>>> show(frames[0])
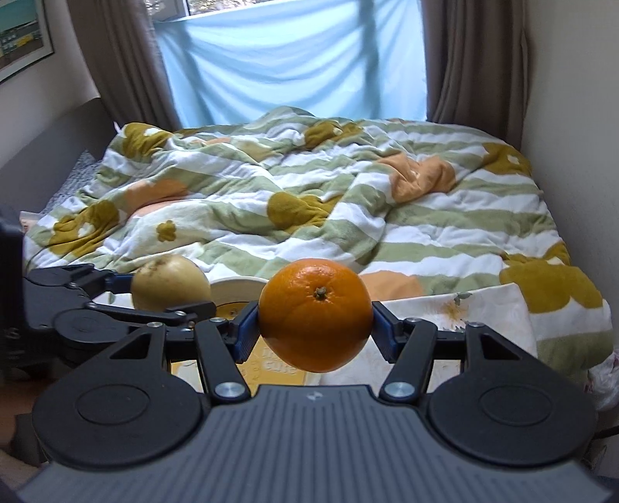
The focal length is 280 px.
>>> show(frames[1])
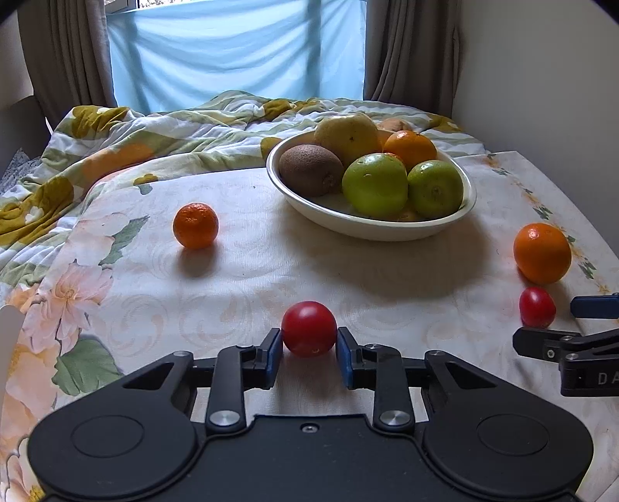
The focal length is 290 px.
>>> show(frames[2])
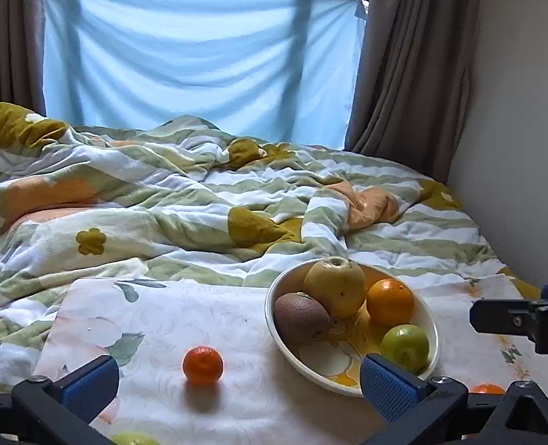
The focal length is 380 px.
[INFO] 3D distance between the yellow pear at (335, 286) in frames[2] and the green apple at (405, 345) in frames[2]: 97 millimeters
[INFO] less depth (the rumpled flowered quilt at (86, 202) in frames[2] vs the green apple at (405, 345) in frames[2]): The green apple
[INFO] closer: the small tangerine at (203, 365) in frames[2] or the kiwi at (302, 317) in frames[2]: The small tangerine
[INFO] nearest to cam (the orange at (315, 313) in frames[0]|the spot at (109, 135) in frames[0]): The orange at (315, 313) in frames[0]
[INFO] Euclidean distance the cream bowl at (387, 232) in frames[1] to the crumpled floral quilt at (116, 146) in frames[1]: 837 millimeters
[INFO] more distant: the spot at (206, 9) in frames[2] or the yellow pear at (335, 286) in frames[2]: The spot at (206, 9) in frames[2]
